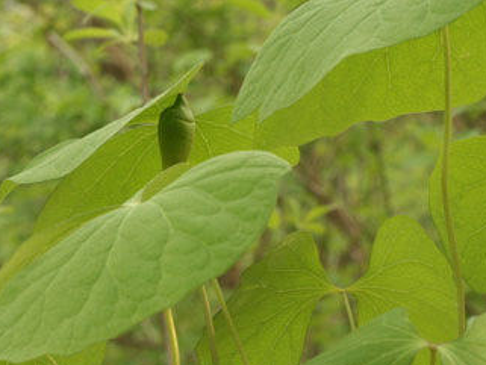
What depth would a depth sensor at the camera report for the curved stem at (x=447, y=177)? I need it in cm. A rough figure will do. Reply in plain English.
In camera coordinates, the curved stem at (x=447, y=177) has a depth of 42 cm.
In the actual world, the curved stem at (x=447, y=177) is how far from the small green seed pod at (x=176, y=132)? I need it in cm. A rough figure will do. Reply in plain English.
distance from the curved stem at (x=447, y=177) to the small green seed pod at (x=176, y=132) is roughly 10 cm
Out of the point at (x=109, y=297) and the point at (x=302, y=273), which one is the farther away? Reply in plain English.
Between the point at (x=302, y=273) and the point at (x=109, y=297), the one that lies farther from the camera is the point at (x=302, y=273).
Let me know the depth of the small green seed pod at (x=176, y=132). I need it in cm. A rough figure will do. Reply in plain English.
The range from the camera to the small green seed pod at (x=176, y=132) is 42 cm.
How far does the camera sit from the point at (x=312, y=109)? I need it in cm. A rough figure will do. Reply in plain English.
The camera is separated from the point at (x=312, y=109) by 44 cm.
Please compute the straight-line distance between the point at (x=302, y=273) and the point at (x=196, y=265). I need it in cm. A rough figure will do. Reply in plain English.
The 3D distance between the point at (x=302, y=273) and the point at (x=196, y=265) comes to 12 cm.
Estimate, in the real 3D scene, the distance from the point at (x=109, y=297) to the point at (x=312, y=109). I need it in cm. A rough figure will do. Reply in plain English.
Measured in 3D, the distance from the point at (x=109, y=297) to the point at (x=312, y=109) is 13 cm.
